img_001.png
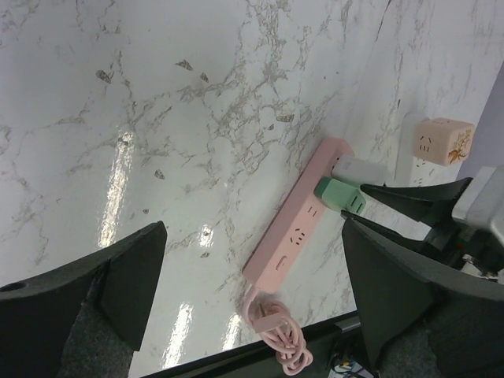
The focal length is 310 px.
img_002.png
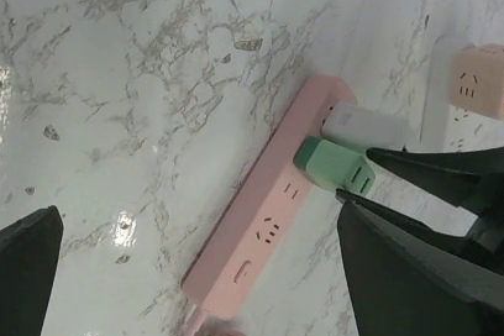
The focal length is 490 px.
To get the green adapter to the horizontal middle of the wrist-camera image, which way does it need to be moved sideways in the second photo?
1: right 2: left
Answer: 2
